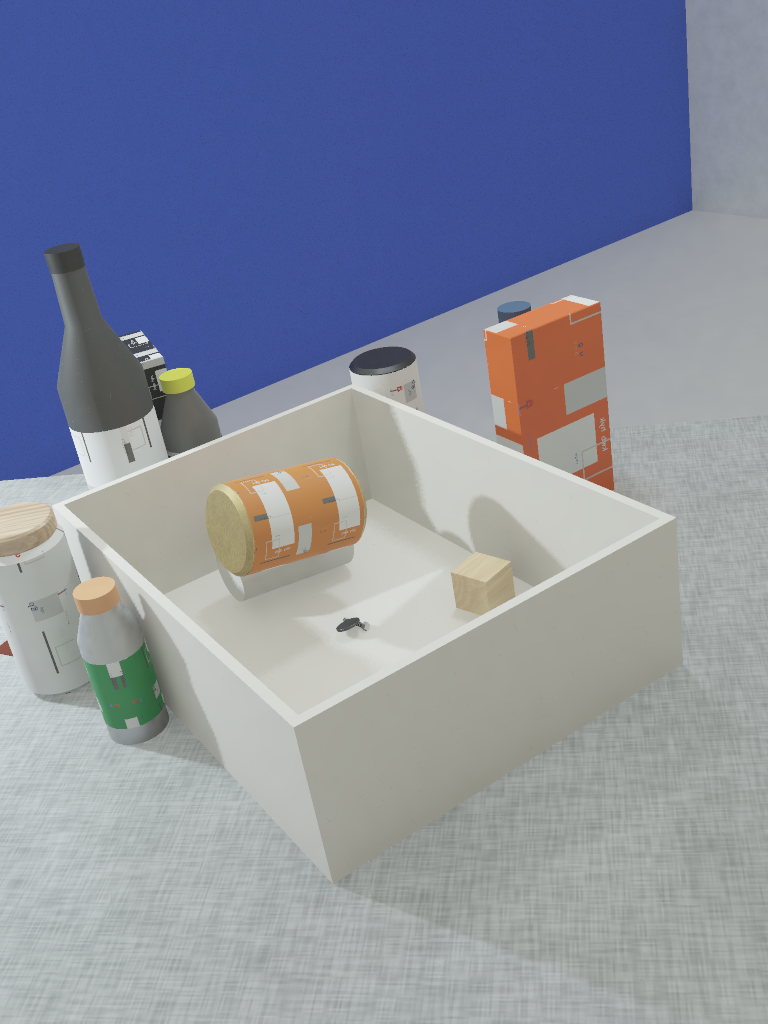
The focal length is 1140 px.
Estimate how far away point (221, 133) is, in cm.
346.8
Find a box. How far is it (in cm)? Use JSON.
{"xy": [553, 387], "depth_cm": 96.9}
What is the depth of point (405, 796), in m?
0.693
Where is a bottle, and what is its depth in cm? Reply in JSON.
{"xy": [118, 664], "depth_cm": 80.1}
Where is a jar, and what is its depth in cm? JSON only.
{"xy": [40, 599], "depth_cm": 85.8}
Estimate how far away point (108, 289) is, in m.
3.396
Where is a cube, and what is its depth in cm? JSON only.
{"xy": [482, 583], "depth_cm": 88.2}
